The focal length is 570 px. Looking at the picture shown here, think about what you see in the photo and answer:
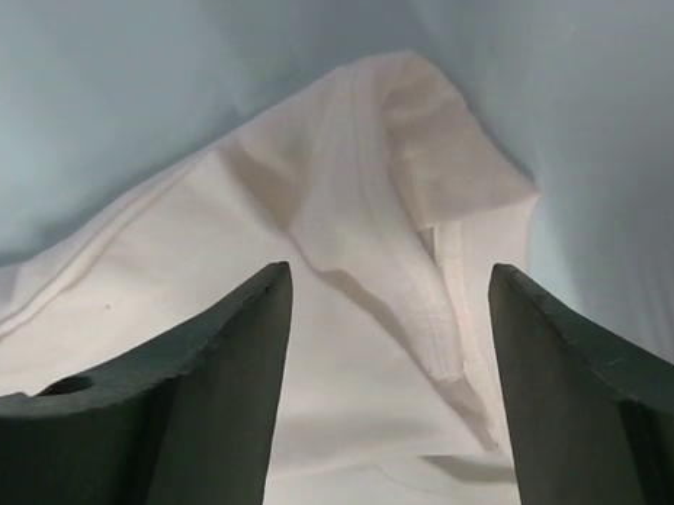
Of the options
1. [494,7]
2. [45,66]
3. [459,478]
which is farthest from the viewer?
[459,478]

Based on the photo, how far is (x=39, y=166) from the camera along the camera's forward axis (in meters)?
0.191

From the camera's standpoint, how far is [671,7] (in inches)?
5.04

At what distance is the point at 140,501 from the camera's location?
0.066 m

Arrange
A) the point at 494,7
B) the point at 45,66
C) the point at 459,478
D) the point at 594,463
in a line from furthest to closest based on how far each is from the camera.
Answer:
1. the point at 459,478
2. the point at 45,66
3. the point at 494,7
4. the point at 594,463

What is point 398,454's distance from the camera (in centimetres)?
21.4

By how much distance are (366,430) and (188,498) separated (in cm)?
13.6

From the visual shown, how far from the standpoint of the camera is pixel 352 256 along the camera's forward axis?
0.175m

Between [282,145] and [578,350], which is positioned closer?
[578,350]

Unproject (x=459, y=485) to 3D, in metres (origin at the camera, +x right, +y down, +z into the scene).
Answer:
(0.050, 0.095, 0.225)

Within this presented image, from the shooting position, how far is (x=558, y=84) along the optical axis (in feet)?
0.467

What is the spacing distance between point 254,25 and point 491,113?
0.067 metres

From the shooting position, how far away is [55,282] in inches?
7.93

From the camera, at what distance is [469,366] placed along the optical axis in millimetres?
190

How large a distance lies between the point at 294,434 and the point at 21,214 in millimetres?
124

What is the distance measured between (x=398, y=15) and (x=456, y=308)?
9.0 cm

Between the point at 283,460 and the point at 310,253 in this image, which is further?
the point at 283,460

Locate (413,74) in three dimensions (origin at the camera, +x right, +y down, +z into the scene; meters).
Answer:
(0.020, -0.047, 0.149)

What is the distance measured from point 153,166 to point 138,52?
0.034 m

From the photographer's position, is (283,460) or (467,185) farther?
(283,460)

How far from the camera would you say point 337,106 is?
0.514ft

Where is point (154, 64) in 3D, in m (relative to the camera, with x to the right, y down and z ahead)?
(-0.051, -0.053, 0.165)
